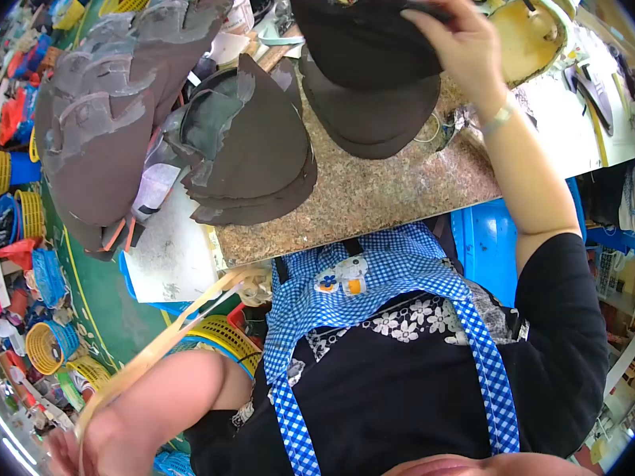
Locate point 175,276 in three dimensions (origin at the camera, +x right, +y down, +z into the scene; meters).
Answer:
(-0.240, 0.066, 0.364)

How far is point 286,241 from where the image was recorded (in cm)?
34.4

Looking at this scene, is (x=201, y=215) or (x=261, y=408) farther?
(x=201, y=215)

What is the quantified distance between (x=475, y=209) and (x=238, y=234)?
1.969ft

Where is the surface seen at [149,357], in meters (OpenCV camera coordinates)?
(-0.171, 0.123, 0.186)

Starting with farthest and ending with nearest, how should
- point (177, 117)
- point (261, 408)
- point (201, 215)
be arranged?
point (201, 215) > point (177, 117) > point (261, 408)

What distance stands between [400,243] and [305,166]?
197 mm

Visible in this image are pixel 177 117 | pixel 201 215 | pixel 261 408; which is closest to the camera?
pixel 261 408

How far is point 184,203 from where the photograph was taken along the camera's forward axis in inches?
13.31

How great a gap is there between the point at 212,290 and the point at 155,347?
5.59 inches

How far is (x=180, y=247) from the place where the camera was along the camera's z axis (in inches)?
13.91

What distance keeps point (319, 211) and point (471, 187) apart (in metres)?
0.233

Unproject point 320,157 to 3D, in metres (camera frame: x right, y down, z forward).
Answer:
(0.005, -0.109, 0.323)

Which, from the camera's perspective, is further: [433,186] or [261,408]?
[433,186]

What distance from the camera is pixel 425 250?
0.378 metres

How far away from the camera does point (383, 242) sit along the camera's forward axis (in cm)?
39.3

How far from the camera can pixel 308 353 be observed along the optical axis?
0.214 metres

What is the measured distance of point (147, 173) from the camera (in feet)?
0.942

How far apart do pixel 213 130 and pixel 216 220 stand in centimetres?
13.2

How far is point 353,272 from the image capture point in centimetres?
30.9

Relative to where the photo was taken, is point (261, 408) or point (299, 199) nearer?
point (261, 408)

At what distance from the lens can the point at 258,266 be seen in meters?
0.506

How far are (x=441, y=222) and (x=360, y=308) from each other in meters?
0.294
